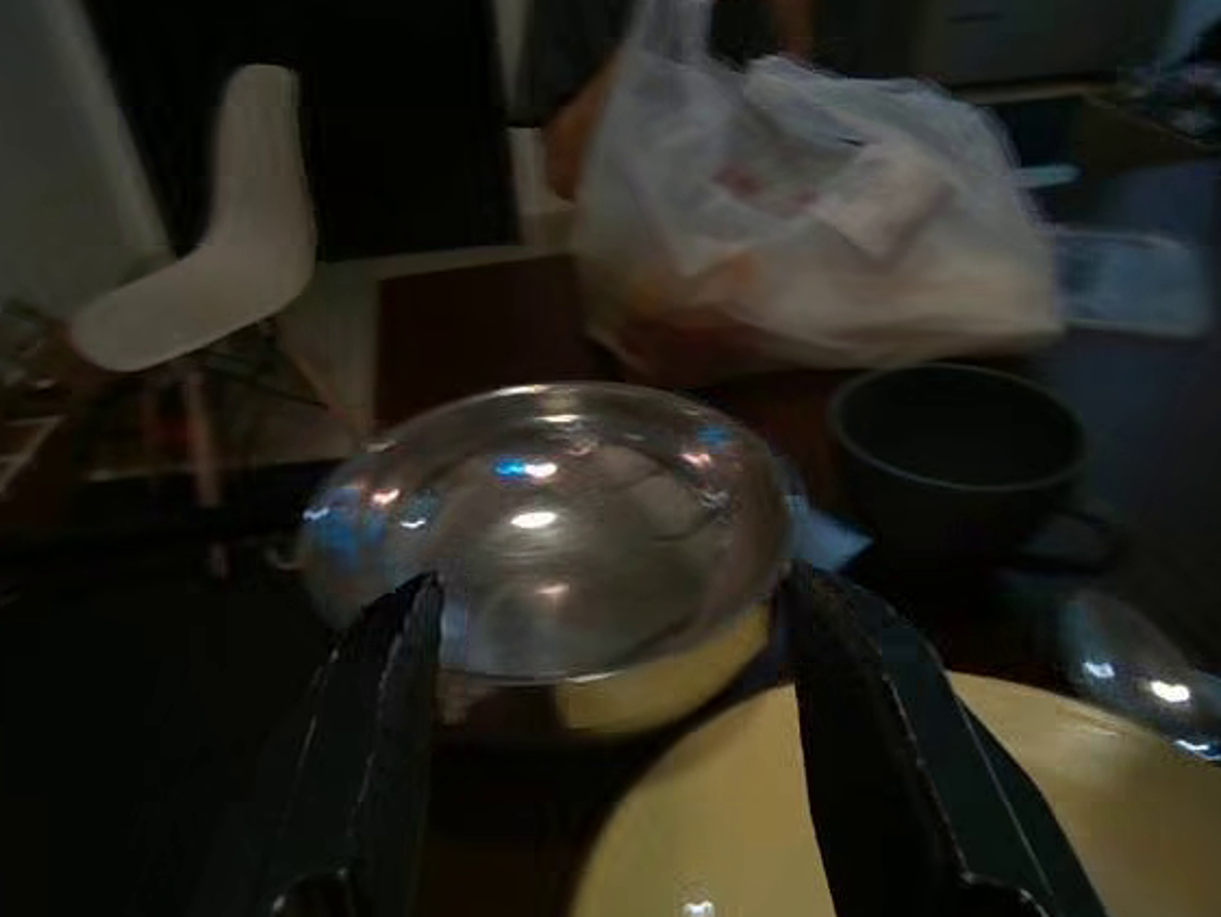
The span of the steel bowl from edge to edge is 16 cm.
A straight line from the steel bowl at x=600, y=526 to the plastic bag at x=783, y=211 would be 25 cm long.
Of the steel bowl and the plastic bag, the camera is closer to the steel bowl.
